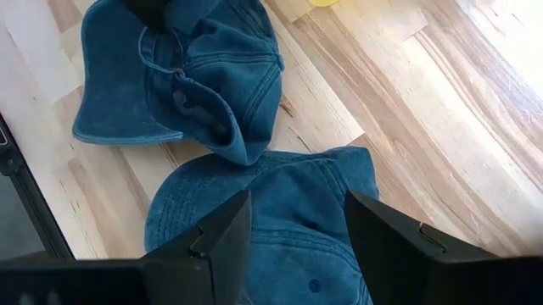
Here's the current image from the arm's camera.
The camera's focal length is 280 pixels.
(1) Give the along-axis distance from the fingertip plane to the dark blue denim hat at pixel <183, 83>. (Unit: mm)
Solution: 176
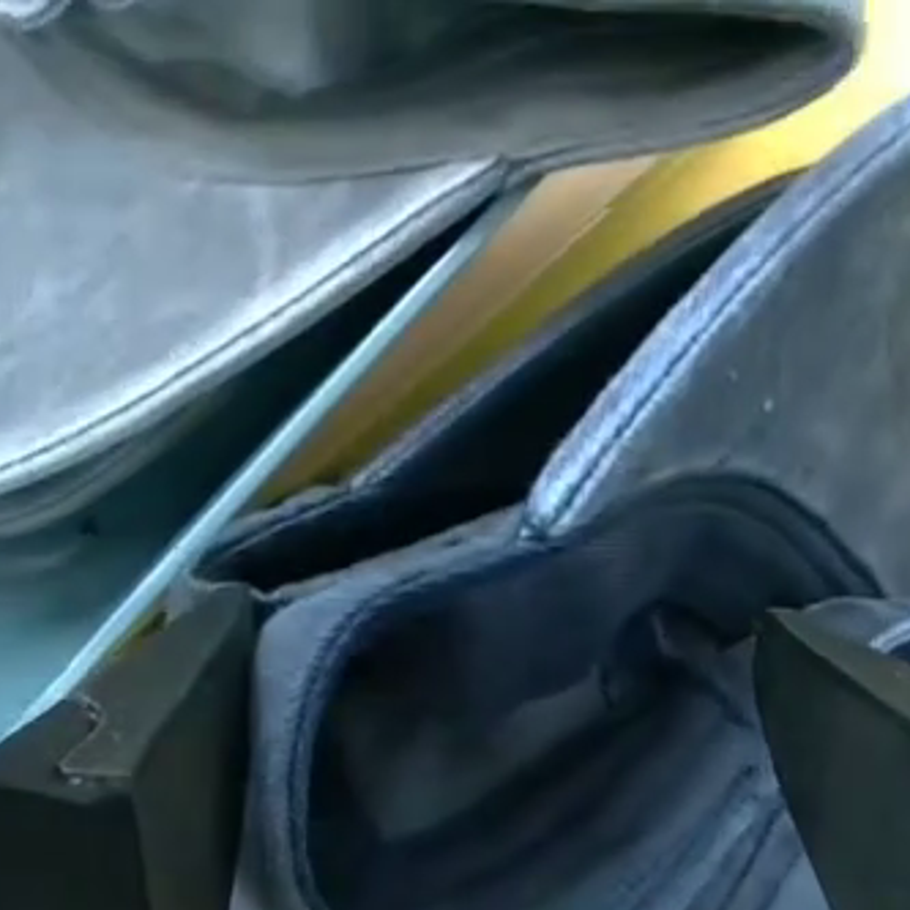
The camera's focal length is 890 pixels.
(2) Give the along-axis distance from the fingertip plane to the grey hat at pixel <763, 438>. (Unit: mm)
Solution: 26
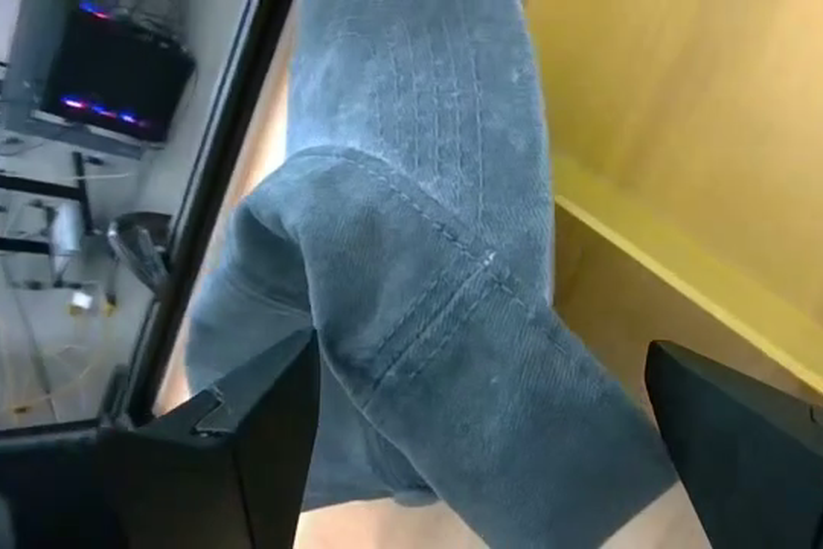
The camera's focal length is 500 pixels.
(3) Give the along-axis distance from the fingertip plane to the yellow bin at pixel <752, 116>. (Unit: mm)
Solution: 61
